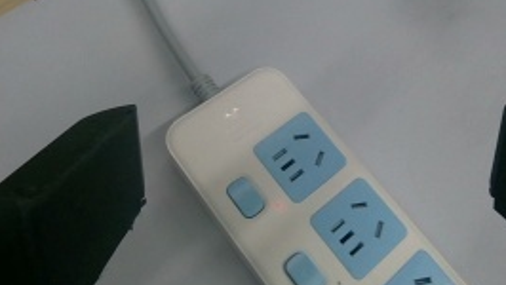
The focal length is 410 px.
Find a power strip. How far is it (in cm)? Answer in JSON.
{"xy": [343, 259], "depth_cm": 18.1}
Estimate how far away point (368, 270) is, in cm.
18.1
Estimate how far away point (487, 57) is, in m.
0.273
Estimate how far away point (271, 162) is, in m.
0.196
